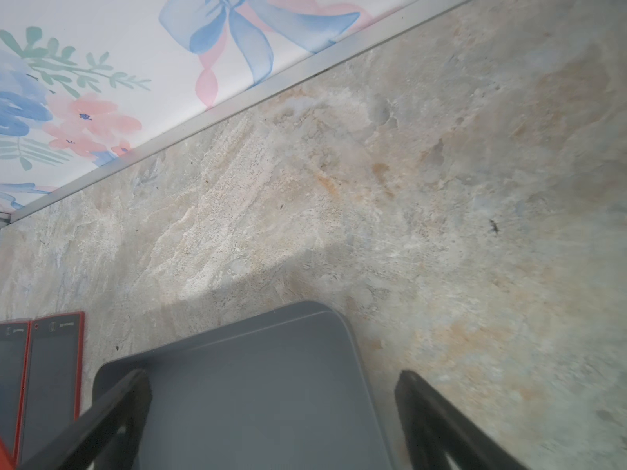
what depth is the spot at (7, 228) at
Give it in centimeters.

41.2

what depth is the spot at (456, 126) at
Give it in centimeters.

19.5

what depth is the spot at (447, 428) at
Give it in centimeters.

7.7

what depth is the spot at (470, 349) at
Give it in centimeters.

16.9

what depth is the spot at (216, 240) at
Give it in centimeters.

24.6

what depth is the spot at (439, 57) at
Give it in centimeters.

20.8

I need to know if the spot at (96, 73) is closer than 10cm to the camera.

No

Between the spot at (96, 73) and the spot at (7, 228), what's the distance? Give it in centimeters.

41.7

